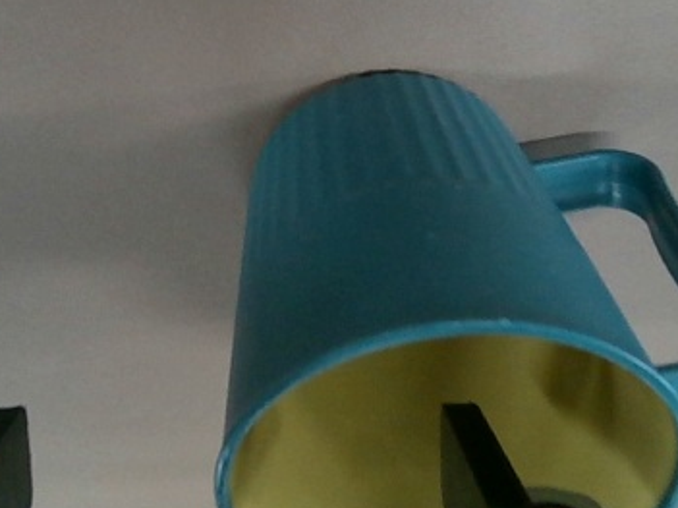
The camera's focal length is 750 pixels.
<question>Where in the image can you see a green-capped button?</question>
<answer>I can't find the green-capped button in this picture.</answer>
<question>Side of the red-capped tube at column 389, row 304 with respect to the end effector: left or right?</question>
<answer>This image doesn't seem to have a red-capped tube in it.</answer>
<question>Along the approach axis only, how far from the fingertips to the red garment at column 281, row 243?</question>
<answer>No red garment in view, so I can't say.</answer>
